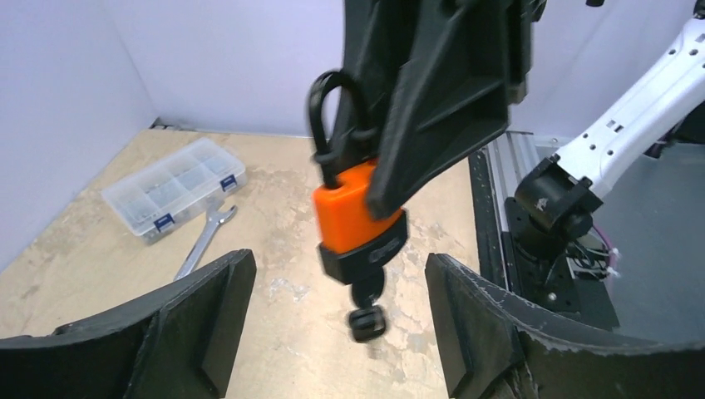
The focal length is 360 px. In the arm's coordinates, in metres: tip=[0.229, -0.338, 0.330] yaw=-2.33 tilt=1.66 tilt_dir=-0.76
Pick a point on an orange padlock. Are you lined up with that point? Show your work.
Orange padlock: pixel (357, 212)
Where the gripper would land, going straight down: (338, 261)
Offset right in the image ≈ 0.008 m
Offset up in the image ≈ 0.009 m
Image right, in the arm's axes = (cos(yaw), sin(yaw)) = (cos(-2.33), sin(-2.33)) = (-0.688, -0.725)
Image up, in the arm's axes = (-sin(yaw), cos(yaw)) = (0.725, -0.688)
Move = offset right · image right + offset up · image up = 0.008 · (-0.688, -0.725) + 0.009 · (0.725, -0.688) = (0.001, -0.012) m
New position = tip + move = (0.229, -0.338) + (0.001, -0.012) = (0.230, -0.350) m
Distance to move = √(0.001² + (-0.012)²) = 0.012 m
Lined up (within 0.02 m)? 0.012 < 0.02, so yes
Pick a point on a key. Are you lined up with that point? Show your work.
Key: pixel (367, 319)
Where the gripper would land, going straight down: (338, 261)
Offset right in the image ≈ 0.009 m
Offset up in the image ≈ 0.001 m
Image right, in the arm's axes = (cos(yaw), sin(yaw)) = (cos(-2.33), sin(-2.33)) = (-0.688, -0.725)
Image up, in the arm's axes = (-sin(yaw), cos(yaw)) = (0.725, -0.688)
Move = offset right · image right + offset up · image up = 0.009 · (-0.688, -0.725) + 0.001 · (0.725, -0.688) = (-0.005, -0.007) m
New position = tip + move = (0.229, -0.338) + (-0.005, -0.007) = (0.224, -0.345) m
Distance to move = √((-0.005)² + (-0.007)²) = 0.009 m
Lined up (within 0.02 m)? 0.009 < 0.02, so yes
